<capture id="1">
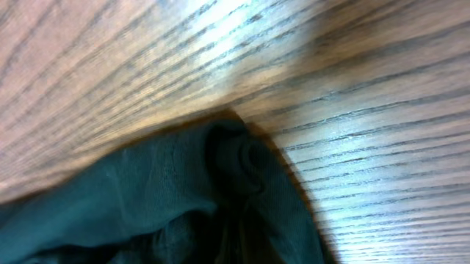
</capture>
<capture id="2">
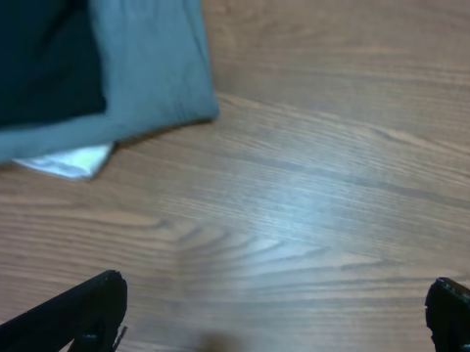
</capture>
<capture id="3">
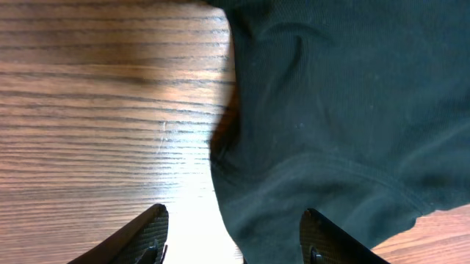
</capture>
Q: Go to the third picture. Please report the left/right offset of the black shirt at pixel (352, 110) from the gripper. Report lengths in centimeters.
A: About 7.1 cm right.
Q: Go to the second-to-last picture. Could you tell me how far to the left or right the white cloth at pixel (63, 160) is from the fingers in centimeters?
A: Maybe 21.2 cm left.
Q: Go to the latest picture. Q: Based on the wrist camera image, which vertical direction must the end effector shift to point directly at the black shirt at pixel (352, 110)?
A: It has to go up to point at the black shirt at pixel (352, 110).
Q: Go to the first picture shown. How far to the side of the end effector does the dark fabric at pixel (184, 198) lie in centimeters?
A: 2.2 cm left, roughly.
